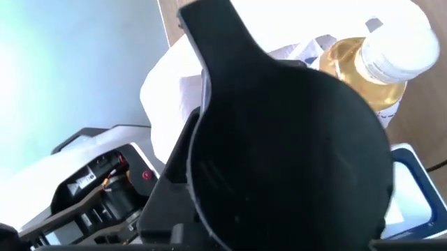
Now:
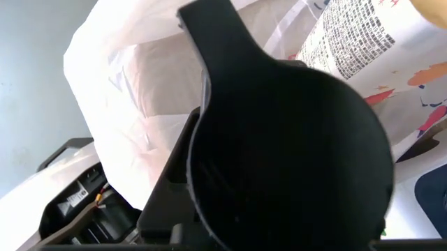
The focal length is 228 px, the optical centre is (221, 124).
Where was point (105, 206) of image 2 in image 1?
[110, 190]
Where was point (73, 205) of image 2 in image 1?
[81, 186]
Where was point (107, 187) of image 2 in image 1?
[113, 174]
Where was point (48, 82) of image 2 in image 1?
[60, 73]
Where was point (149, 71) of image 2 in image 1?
[188, 94]
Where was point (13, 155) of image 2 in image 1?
[22, 137]
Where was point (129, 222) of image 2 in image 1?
[131, 206]
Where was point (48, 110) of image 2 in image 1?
[58, 99]
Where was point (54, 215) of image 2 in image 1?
[63, 194]
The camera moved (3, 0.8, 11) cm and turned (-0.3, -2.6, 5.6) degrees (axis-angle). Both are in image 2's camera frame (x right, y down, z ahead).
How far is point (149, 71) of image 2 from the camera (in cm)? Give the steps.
Match in image 1: (188, 94)
Lens distortion: small
Corrected for the turn = (188, 94) rotated by (0.3, 2.6, -5.6) degrees = (196, 96)
Parallax in x = 196 - 149 = 47 px
Pixels from centre = 196 - 221 = -25 px
Depth = (focal length * move right - pixels from centre * move ahead) / parallax = (228 * 3 - (-25) * 11) / 47 = (684 - (-275)) / 47 = 959 / 47 = 20.4 cm
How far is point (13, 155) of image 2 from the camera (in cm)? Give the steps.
Match in image 1: (22, 137)
Lens distortion: small
Corrected for the turn = (22, 137) rotated by (0.3, 2.6, -5.6) degrees = (42, 153)
Parallax in x = 42 - 13 = 29 px
Pixels from centre = 42 - 221 = -179 px
Depth = (focal length * move right - pixels from centre * move ahead) / parallax = (228 * 3 - (-179) * 11) / 29 = (684 - (-1969)) / 29 = 2653 / 29 = 91.5 cm
